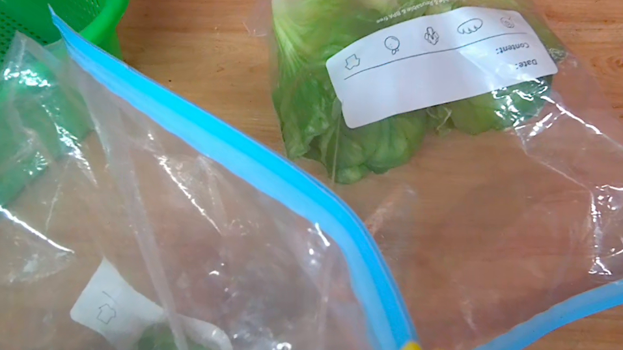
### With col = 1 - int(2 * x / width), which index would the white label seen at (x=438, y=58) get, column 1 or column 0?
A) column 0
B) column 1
A)

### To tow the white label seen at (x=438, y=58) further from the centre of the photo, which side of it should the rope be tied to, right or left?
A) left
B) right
B)

